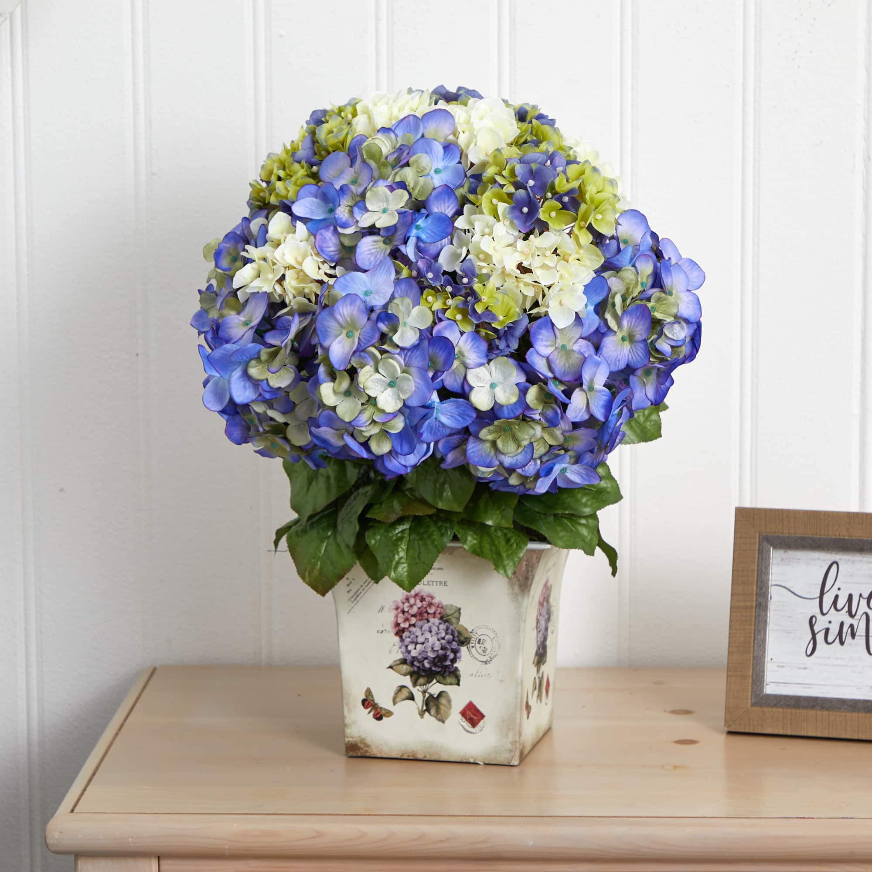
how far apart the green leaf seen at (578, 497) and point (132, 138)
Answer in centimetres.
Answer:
~70.5 cm
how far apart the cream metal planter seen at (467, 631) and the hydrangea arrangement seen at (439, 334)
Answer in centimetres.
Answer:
~28.1 cm
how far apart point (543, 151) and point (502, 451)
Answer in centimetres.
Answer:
~25.1 cm
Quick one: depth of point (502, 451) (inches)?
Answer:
~42.5 in
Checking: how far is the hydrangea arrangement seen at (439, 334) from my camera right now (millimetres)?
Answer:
~1060 mm
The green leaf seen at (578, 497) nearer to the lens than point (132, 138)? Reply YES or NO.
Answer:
YES
